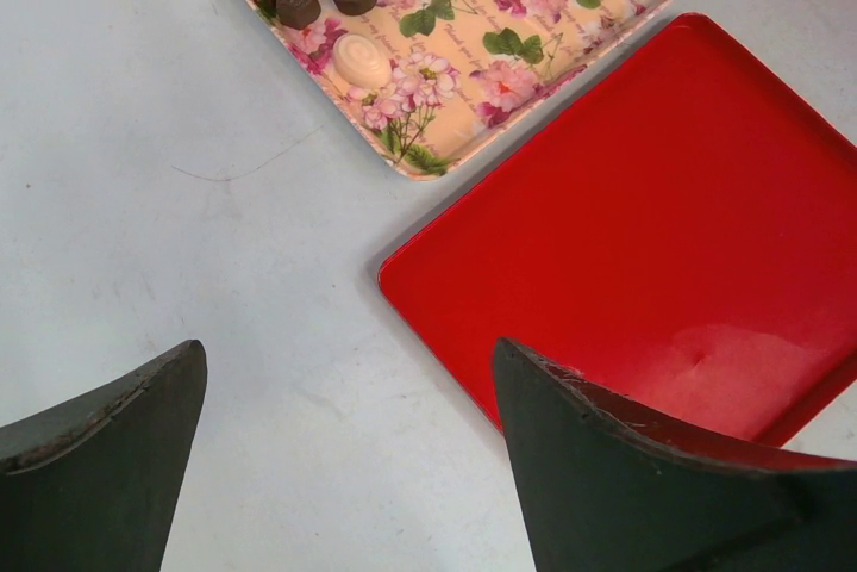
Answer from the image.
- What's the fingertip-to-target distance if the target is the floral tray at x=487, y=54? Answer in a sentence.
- From the fingertips, the distance to the floral tray at x=487, y=54 comes to 9.3 inches.
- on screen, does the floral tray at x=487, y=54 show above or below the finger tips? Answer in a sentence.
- In the photo, the floral tray at x=487, y=54 is above the finger tips.
